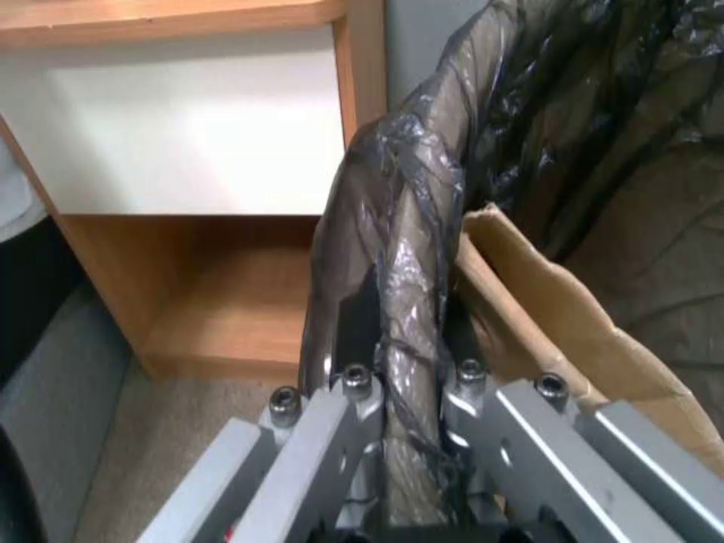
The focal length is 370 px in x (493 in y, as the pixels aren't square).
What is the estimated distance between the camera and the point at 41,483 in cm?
47.4

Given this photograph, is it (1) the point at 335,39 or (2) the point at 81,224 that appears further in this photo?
(2) the point at 81,224

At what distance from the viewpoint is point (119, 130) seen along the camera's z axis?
15.88 inches

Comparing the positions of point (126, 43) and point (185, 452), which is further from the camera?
point (185, 452)

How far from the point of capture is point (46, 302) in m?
0.474

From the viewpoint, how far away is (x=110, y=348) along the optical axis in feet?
1.909

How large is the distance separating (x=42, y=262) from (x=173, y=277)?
0.221m

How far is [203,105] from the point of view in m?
0.368

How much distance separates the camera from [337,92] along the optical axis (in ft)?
1.101

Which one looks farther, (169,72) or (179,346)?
(179,346)

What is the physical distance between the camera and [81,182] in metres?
0.453

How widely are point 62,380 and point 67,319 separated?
0.207 ft

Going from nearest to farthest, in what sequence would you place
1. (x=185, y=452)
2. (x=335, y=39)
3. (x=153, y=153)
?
(x=335, y=39) < (x=153, y=153) < (x=185, y=452)

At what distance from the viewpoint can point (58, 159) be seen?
0.435m

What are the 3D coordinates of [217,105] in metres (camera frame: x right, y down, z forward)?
(-0.143, -0.125, 0.365)

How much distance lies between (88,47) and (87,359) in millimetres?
354

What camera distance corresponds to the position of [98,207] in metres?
0.476

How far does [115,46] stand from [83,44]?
0.025m

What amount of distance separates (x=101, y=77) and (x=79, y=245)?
19.8 centimetres

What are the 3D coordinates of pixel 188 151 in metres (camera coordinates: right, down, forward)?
(-0.190, -0.101, 0.405)

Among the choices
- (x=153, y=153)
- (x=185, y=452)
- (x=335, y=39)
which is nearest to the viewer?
(x=335, y=39)

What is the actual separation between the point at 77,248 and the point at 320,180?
1.137 feet

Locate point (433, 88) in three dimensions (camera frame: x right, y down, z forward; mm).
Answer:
(24, -47, 124)
